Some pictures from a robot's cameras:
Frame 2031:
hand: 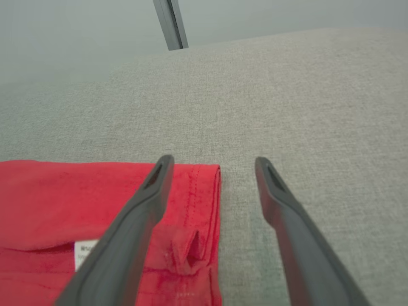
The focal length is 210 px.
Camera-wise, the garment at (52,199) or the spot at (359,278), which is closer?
Of the garment at (52,199) and the spot at (359,278), the camera is closer to the spot at (359,278).

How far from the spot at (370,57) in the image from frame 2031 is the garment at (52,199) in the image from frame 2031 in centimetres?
Between the garment at (52,199) in the image from frame 2031 and the spot at (370,57) in the image from frame 2031, the distance is 35.7 centimetres.

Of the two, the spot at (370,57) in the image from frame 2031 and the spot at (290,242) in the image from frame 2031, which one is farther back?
Of the spot at (370,57) in the image from frame 2031 and the spot at (290,242) in the image from frame 2031, the more distant from the viewpoint is the spot at (370,57) in the image from frame 2031.

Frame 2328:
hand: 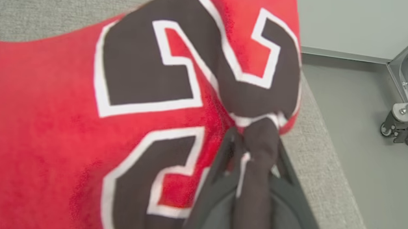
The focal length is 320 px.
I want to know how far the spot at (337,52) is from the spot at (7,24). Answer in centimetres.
The Euclidean distance from the spot at (337,52) to the spot at (7,24) measures 64.3 centimetres.

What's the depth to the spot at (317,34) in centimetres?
The picture puts the spot at (317,34) at a depth of 62.2 centimetres.

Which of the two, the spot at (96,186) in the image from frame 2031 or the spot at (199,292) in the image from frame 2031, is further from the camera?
Looking at the spot at (96,186) in the image from frame 2031 and the spot at (199,292) in the image from frame 2031, the one further back is the spot at (96,186) in the image from frame 2031.

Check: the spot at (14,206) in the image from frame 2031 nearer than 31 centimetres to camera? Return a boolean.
true

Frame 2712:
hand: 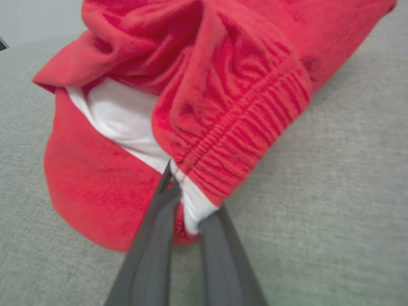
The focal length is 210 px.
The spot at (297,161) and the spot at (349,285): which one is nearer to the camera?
Measured from the camera, the closer of the spot at (297,161) and the spot at (349,285) is the spot at (349,285).

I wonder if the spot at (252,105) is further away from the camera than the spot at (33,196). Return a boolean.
false

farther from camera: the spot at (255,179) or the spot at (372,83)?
Between the spot at (255,179) and the spot at (372,83), the more distant from the lens is the spot at (372,83).

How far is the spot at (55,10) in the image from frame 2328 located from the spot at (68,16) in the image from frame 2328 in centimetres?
A straight line from the spot at (55,10) in the image from frame 2328 to the spot at (68,16) in the image from frame 2328 would be 0.8 centimetres long.

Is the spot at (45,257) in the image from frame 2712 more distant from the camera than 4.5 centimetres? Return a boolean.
true

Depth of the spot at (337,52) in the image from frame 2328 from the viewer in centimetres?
Seen from the camera, the spot at (337,52) in the image from frame 2328 lies at a depth of 67.3 centimetres.

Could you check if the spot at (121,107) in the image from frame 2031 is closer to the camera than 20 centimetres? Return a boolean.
false

